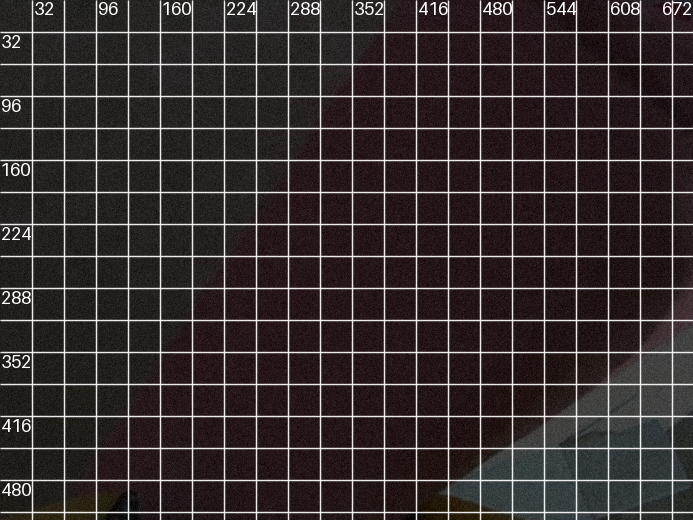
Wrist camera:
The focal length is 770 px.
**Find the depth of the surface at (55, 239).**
16.8 cm

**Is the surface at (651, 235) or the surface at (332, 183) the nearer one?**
the surface at (651, 235)

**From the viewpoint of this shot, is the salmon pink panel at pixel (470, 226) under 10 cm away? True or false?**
true

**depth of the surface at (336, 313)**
8.0 cm

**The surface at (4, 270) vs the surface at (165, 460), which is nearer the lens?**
the surface at (165, 460)

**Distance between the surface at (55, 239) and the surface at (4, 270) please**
1.6 cm

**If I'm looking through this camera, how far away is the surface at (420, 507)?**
8.5 cm

